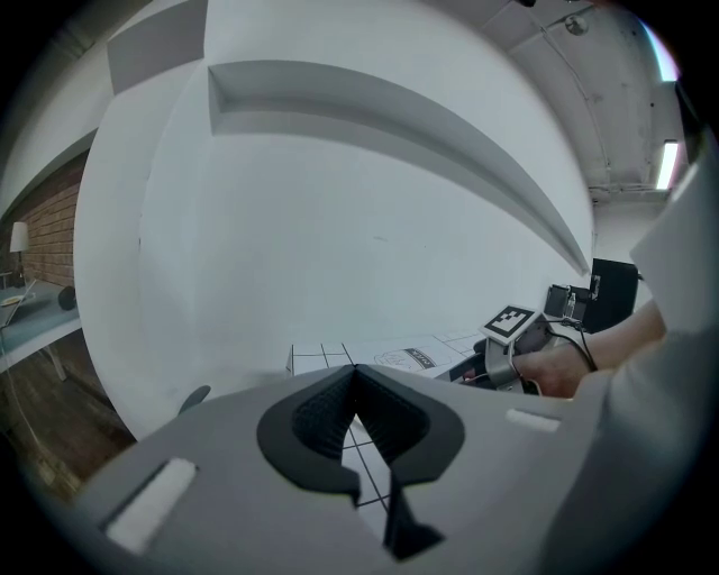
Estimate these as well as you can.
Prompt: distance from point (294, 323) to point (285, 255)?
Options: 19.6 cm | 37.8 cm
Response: 19.6 cm

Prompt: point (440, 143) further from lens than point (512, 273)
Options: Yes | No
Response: No

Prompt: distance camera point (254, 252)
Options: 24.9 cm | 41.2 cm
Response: 41.2 cm

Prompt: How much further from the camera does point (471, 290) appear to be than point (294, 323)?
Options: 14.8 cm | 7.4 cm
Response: 14.8 cm

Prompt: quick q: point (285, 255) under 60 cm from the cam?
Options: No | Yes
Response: Yes

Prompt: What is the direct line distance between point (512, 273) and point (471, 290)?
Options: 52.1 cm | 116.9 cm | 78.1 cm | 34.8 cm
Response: 34.8 cm

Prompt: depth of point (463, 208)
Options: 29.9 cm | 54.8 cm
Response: 54.8 cm

